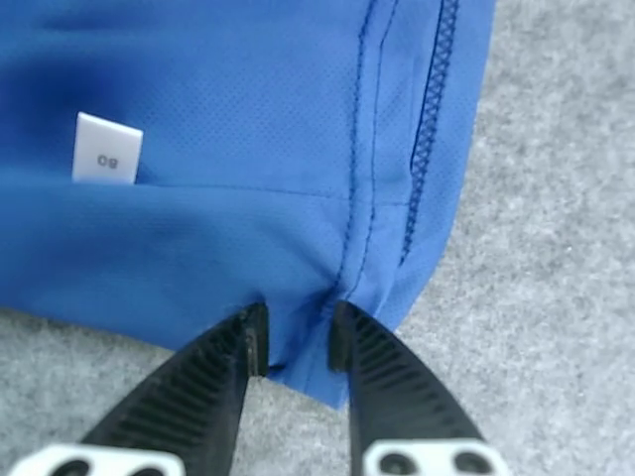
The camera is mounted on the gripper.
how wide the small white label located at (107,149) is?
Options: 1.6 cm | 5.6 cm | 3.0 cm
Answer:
1.6 cm
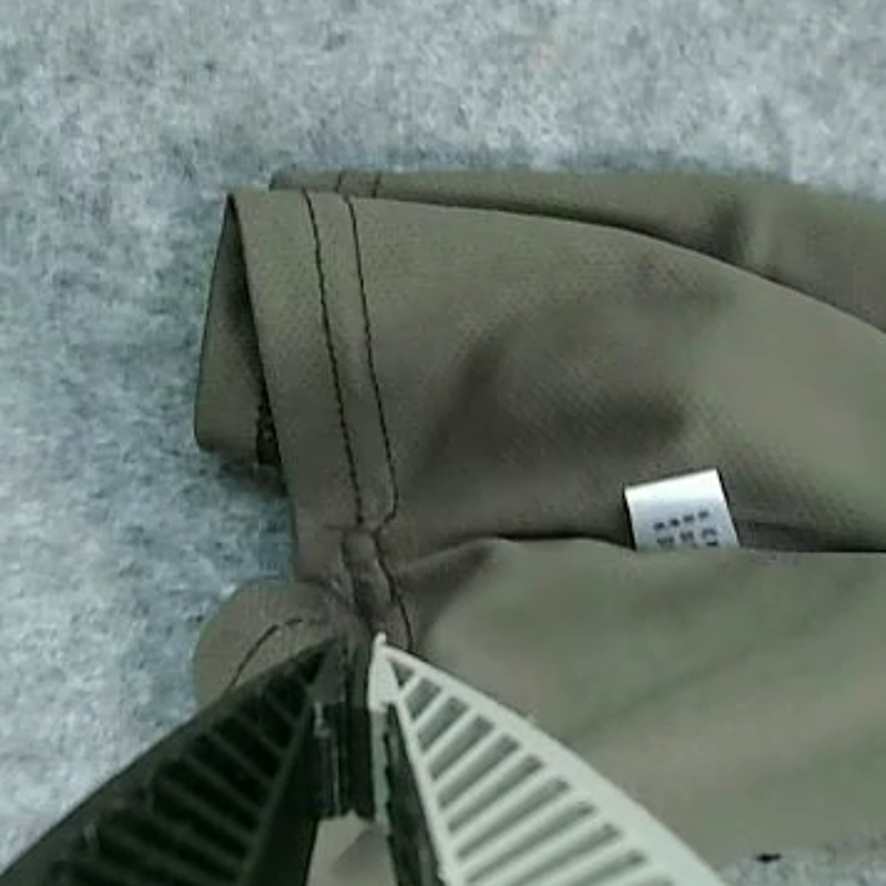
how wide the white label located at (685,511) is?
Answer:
1.8 cm
